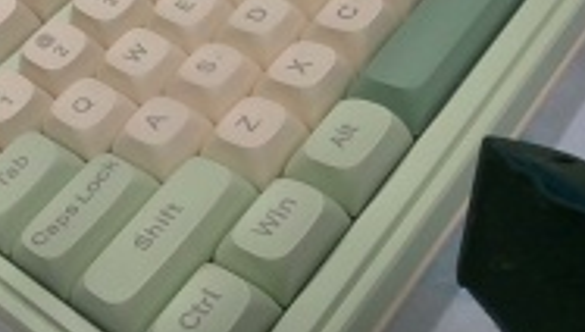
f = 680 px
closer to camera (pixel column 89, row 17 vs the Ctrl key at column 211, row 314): the Ctrl key at column 211, row 314
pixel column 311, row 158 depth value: 14 cm
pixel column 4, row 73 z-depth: 16 cm
